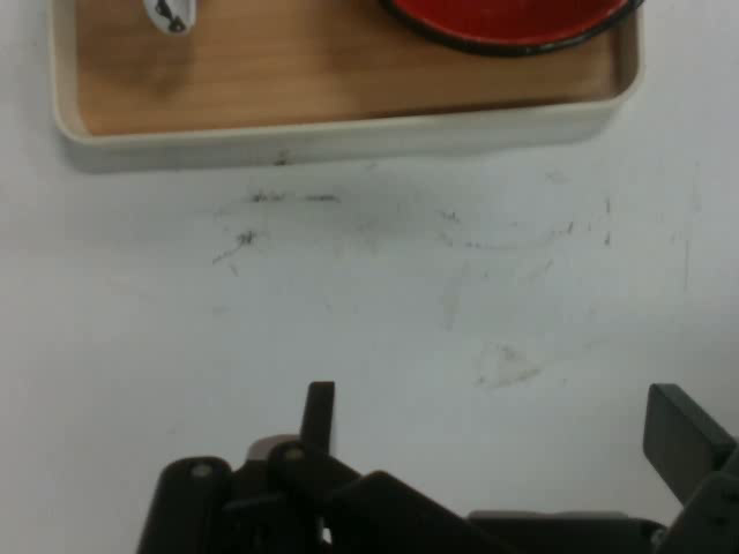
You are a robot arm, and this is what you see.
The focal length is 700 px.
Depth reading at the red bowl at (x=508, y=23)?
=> ~13.9 inches
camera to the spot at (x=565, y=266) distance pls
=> ~14.4 inches
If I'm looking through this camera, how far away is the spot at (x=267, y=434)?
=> ~15.1 inches
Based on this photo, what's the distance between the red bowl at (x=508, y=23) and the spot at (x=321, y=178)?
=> ~4.9 inches
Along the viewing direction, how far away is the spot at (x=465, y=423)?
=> ~14.7 inches
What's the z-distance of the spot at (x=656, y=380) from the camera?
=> ~14.3 inches
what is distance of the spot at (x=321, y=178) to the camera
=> ~14.9 inches
